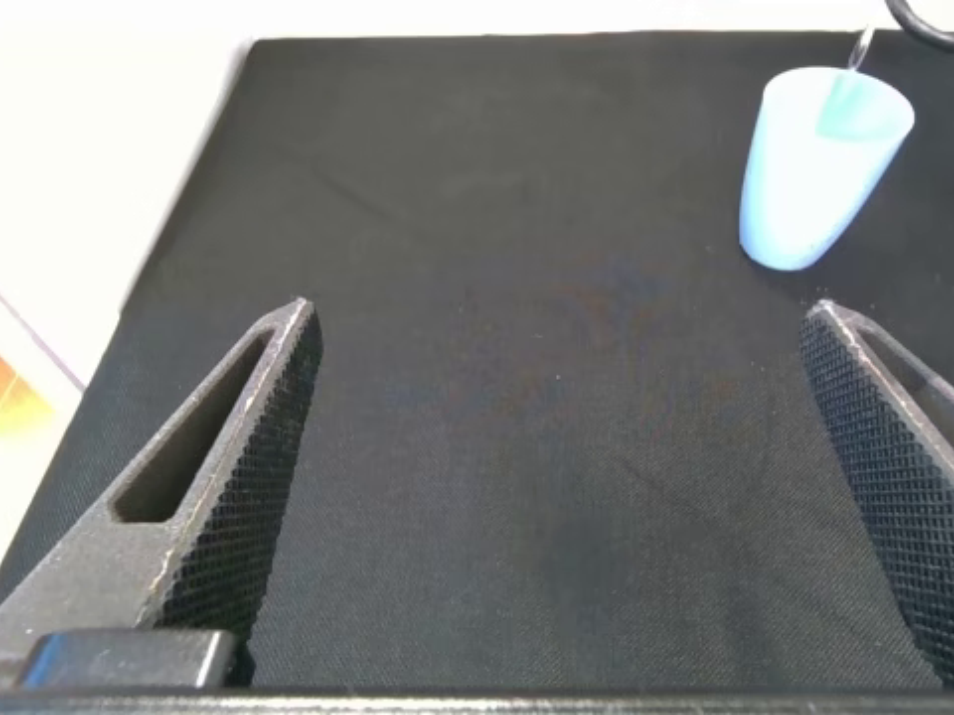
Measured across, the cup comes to 7.4 cm.
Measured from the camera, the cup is 38.1 cm away.
